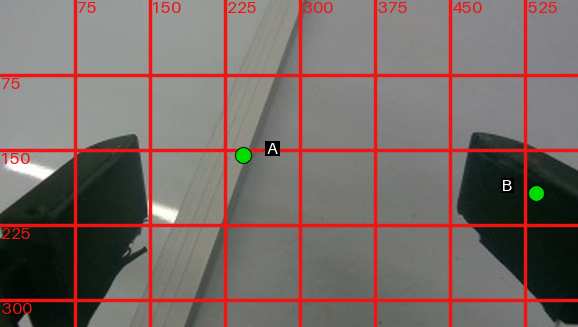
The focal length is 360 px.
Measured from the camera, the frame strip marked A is 5.8 inches away.
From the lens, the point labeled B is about 2.9 inches away.
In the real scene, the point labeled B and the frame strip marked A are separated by 3.9 inches, point to point.
